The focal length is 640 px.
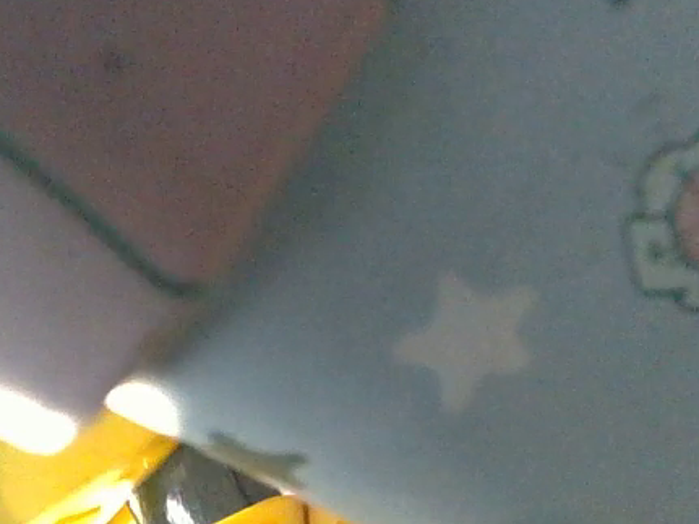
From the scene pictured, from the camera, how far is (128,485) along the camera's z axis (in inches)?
3.90

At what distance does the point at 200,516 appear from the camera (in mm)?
97

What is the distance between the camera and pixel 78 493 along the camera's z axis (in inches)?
3.52

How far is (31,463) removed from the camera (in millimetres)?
88

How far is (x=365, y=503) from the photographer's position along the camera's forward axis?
0.053 metres

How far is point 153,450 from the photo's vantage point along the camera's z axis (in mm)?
93
